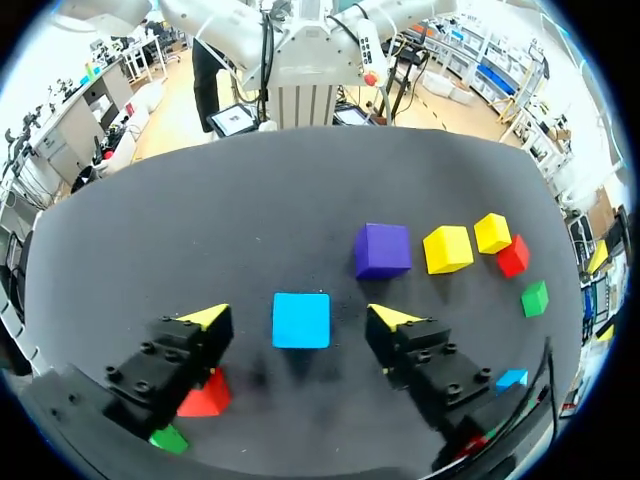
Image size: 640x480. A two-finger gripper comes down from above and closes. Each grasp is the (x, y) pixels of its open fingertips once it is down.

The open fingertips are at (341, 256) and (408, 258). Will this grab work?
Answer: Yes

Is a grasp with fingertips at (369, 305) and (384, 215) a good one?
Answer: Yes

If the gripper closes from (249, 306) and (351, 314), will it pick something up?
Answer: Yes

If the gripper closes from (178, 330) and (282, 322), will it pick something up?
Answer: No

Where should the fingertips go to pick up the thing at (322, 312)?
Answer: [[260, 319], [339, 320]]

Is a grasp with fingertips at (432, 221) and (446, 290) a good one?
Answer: Yes

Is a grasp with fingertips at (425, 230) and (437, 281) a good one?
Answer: Yes

